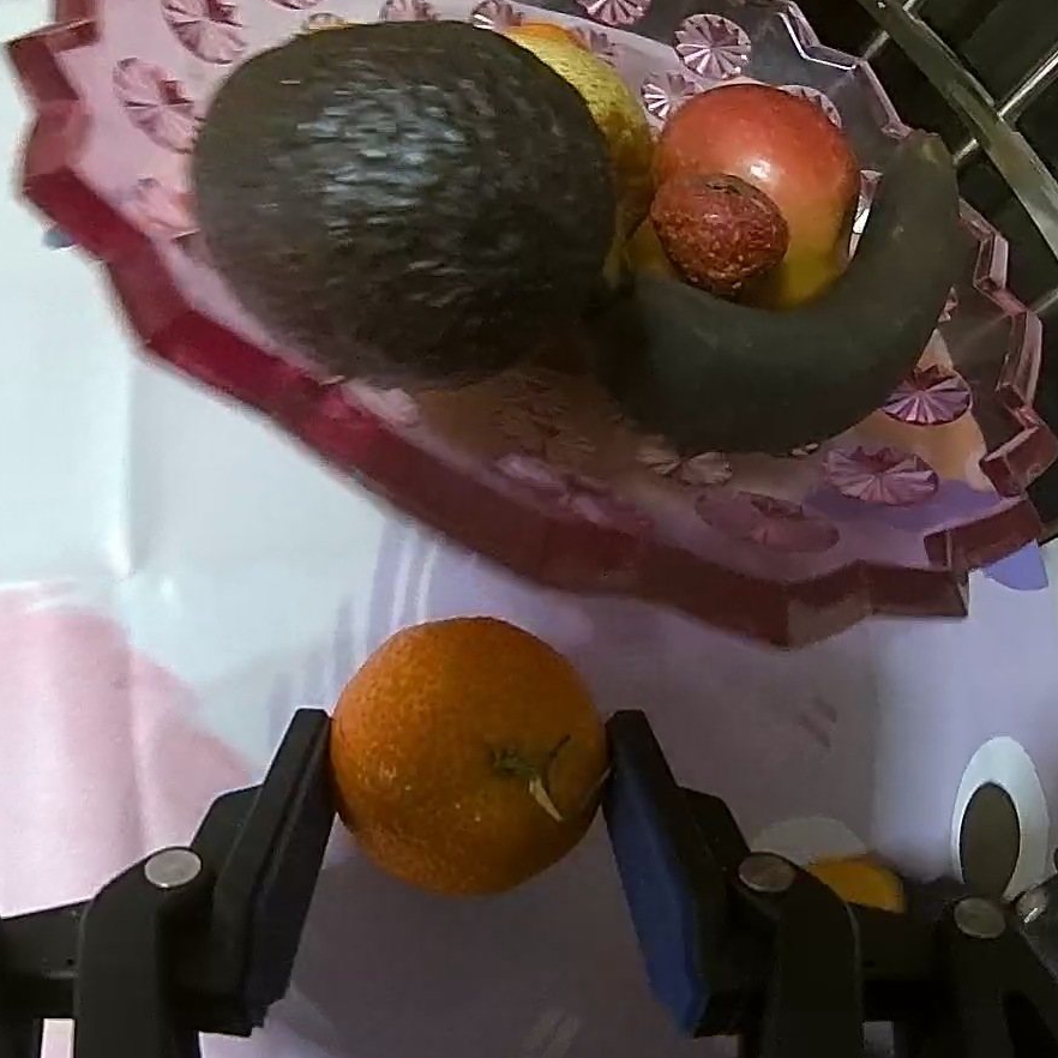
Query: how wide the orange at [466, 737] is?
Result: 4.1 centimeters.
Query: Which is farther from the spot the photo was taken from, the orange at [466, 737] or the red apple at [765, 136]?
Result: The red apple.
Query: Compute the norm of the vector from the dark avocado at [406, 194] to the orange at [466, 737].
Result: 7.1 centimeters.
